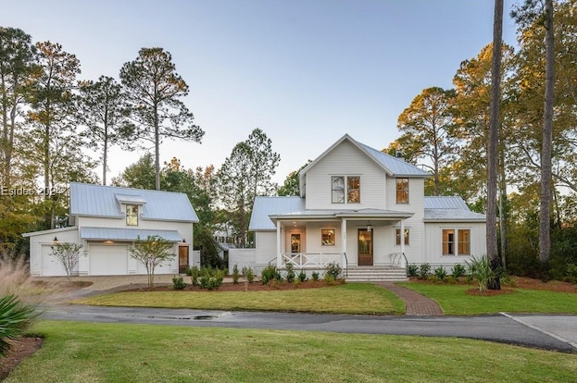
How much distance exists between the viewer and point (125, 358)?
5265 mm

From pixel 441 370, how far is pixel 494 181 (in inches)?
528

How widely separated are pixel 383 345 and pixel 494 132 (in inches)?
519

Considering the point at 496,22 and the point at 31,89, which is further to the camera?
the point at 31,89

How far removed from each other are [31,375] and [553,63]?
25.8m

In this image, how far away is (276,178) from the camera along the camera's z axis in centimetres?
3984

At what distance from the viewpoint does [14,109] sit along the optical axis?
27119 millimetres

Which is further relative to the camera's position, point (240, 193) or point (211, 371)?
point (240, 193)

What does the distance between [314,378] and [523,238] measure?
25637 mm

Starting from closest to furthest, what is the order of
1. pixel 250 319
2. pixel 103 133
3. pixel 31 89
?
pixel 250 319, pixel 31 89, pixel 103 133

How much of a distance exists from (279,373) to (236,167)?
35.0 m

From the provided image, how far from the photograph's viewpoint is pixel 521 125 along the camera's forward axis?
23.9 m

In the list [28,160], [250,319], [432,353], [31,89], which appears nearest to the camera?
[432,353]

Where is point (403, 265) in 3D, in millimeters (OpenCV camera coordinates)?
(6891, 4482, 21803)

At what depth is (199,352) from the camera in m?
5.68

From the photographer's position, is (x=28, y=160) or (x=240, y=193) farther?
(x=240, y=193)

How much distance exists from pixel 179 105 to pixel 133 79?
4.59 meters

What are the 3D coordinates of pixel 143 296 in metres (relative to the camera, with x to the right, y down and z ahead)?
(-6.70, 4.85, 16.65)

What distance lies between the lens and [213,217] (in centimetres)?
4034

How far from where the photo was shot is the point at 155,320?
11.1 metres

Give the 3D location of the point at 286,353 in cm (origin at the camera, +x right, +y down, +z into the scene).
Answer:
(-3, 260, 579)

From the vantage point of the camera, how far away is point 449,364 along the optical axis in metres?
5.60

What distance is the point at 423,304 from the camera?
13393 mm
